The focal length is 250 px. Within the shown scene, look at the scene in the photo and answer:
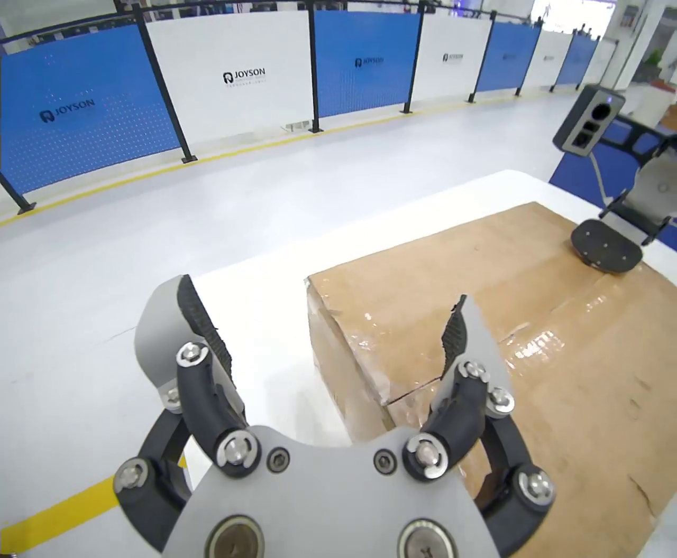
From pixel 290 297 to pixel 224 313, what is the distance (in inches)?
3.99

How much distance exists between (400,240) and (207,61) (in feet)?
8.792

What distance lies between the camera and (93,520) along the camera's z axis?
2.226 ft

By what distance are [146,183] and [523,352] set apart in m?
2.740

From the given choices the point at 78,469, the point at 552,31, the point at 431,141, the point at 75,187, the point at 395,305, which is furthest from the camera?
the point at 552,31

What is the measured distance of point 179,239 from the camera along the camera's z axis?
158.0 cm

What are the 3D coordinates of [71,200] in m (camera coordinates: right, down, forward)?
(-2.122, -0.707, 1.945)

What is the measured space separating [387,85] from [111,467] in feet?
13.792

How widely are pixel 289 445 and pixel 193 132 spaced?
2974mm

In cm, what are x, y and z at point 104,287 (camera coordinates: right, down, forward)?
(-120.7, 1.1, 130.6)

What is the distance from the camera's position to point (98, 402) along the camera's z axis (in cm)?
91.8

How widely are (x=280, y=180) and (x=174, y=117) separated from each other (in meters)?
1.154

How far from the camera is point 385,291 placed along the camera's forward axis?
0.197 meters

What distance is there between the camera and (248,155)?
2.465 meters

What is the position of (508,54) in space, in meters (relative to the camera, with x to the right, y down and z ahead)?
(2.960, -3.819, 3.815)

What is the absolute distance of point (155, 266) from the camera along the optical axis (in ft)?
4.657

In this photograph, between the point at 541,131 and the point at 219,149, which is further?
the point at 541,131

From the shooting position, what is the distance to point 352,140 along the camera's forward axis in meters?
2.742

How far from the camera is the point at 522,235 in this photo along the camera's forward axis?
25.7 centimetres

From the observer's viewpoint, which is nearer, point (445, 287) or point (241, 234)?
point (445, 287)

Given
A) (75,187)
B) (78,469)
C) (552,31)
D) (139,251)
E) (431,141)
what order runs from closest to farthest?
1. (78,469)
2. (139,251)
3. (75,187)
4. (431,141)
5. (552,31)

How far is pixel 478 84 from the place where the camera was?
153.92 inches
